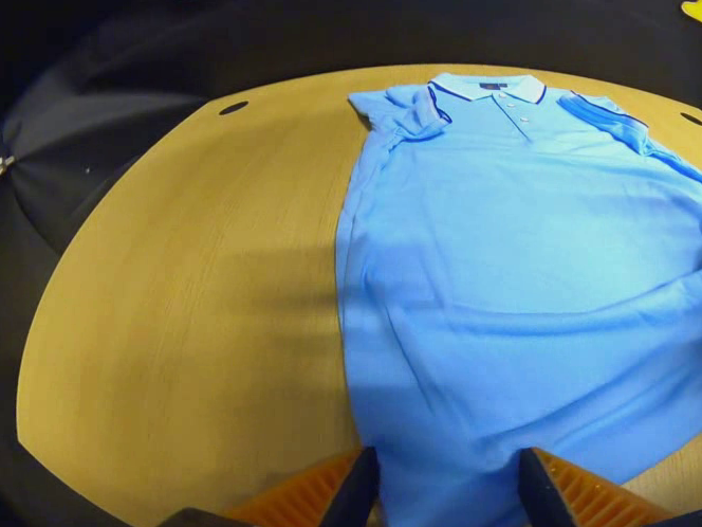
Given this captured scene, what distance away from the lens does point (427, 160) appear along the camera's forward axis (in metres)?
0.274

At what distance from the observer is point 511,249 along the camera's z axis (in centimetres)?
19.1

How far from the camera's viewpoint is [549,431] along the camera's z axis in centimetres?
11.3

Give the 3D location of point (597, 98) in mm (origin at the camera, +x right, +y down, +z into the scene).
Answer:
(331, -310, 362)

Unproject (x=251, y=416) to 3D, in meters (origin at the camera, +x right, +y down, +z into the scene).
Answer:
(-0.057, 0.084, 0.156)

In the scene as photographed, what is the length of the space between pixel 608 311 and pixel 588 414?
2.71 inches

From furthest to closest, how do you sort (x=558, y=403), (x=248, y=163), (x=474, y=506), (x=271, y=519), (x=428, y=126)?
(x=248, y=163), (x=428, y=126), (x=558, y=403), (x=474, y=506), (x=271, y=519)

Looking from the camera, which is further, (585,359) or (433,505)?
(585,359)

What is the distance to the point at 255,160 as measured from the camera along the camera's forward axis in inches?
13.69

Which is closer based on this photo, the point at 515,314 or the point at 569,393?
the point at 569,393

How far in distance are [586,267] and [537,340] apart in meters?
0.069

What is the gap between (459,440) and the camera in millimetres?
121

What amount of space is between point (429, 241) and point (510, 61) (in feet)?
1.878

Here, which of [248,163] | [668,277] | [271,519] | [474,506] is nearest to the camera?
[271,519]

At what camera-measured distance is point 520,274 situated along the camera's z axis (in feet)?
0.580

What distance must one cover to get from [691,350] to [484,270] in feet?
0.457

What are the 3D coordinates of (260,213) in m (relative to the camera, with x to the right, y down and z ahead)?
(-0.076, -0.047, 0.272)

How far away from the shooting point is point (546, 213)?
0.208 m

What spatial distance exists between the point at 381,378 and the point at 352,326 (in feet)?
0.115

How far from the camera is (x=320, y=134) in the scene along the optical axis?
0.357 meters

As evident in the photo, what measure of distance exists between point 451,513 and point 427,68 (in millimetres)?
685

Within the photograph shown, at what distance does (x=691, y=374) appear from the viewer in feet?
0.345
